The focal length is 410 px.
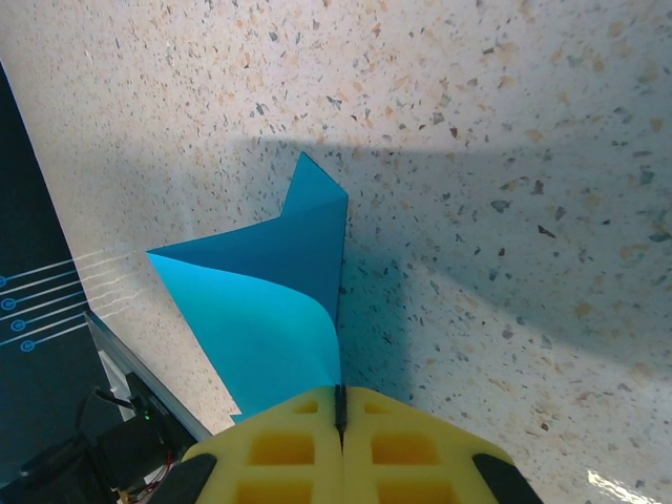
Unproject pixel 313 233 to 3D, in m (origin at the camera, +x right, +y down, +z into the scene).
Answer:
(-0.008, -0.007, 0.128)

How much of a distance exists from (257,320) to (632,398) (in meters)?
0.099

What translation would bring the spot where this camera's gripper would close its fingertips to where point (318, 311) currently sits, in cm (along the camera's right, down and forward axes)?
(-0.7, -1.9, 2.0)

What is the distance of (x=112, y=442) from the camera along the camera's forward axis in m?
0.410

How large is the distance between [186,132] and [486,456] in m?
0.195

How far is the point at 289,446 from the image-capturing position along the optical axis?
0.072 metres

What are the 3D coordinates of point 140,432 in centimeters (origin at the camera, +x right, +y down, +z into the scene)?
(-20.7, 18.4, 42.7)

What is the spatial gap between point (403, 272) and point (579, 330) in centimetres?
5.0

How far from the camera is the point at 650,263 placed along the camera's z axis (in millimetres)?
80

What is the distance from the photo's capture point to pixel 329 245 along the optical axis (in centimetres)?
12.9

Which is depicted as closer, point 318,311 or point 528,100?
point 528,100

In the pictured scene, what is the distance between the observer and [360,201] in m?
0.132

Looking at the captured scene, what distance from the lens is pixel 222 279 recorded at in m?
0.122

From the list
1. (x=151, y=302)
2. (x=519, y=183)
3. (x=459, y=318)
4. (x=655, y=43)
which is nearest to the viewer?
(x=655, y=43)

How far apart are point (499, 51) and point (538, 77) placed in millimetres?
10

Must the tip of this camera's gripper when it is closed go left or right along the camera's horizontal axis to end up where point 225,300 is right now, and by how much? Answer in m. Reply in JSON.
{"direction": "left", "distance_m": 0.037}

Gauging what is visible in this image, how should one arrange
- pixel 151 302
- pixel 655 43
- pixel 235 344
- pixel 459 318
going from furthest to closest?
pixel 151 302 > pixel 235 344 > pixel 459 318 > pixel 655 43

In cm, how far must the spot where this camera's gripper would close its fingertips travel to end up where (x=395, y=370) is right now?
5.7

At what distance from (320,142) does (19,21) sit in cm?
40.4

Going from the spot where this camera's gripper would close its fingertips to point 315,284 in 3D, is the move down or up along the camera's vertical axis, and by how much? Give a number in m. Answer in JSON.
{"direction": "up", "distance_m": 0.027}

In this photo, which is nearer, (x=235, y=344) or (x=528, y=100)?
(x=528, y=100)

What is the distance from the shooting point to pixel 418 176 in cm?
11.3

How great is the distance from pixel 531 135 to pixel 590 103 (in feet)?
0.041

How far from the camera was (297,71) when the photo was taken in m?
0.133

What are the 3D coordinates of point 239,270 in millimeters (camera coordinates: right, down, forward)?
(-28, 4, 118)

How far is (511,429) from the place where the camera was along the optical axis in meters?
0.118

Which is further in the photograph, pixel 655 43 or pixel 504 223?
pixel 504 223
